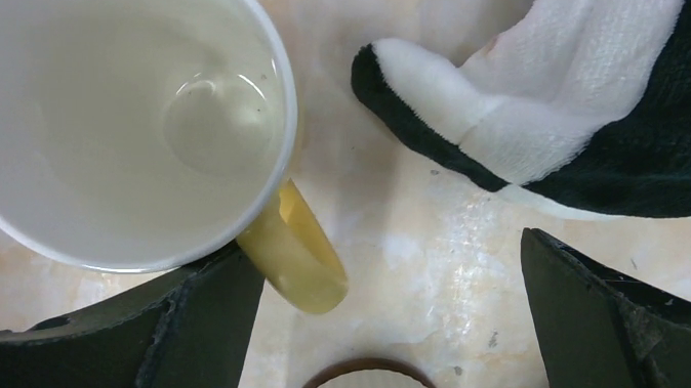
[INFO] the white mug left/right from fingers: left: 9 centimetres
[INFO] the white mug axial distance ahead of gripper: 4 centimetres
